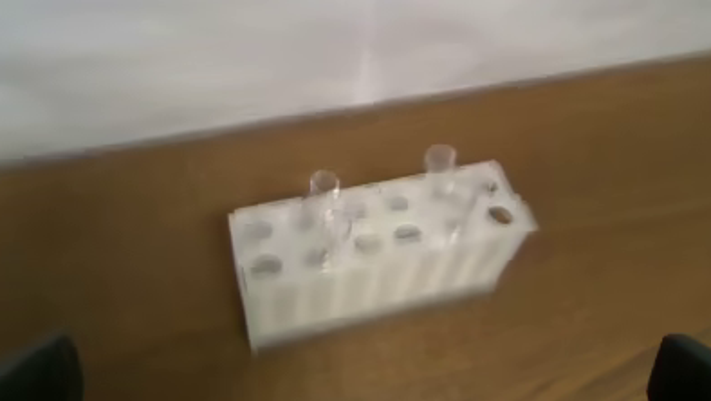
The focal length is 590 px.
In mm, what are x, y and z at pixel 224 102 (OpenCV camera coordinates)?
(-106, -80, 472)

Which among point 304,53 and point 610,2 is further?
point 610,2

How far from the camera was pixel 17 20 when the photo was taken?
1.190ft

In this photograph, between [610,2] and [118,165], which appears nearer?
[118,165]

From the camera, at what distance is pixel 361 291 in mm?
367

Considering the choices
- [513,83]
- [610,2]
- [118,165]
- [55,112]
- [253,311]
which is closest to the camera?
[253,311]

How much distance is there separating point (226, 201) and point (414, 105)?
0.194m

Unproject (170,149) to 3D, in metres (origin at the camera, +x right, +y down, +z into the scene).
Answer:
(-0.153, -0.043, 0.484)

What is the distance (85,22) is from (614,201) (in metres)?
0.434

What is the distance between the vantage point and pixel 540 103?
0.555 meters

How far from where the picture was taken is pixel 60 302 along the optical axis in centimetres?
40.6

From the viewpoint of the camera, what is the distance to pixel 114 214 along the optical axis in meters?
0.446

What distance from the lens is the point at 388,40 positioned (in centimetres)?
46.9

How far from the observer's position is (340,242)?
34.9cm

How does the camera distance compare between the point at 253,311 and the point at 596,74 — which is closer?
the point at 253,311

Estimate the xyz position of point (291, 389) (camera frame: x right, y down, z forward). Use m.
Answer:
(-0.041, 0.122, 0.391)

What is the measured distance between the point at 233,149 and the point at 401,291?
19.8 centimetres

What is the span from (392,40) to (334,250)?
8.11 inches

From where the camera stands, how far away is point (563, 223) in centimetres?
48.2

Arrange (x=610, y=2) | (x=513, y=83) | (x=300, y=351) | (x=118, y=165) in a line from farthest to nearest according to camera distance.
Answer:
(x=513, y=83)
(x=610, y=2)
(x=118, y=165)
(x=300, y=351)

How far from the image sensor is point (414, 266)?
356 millimetres

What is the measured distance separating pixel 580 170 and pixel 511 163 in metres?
0.062

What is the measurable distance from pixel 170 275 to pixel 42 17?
192 millimetres
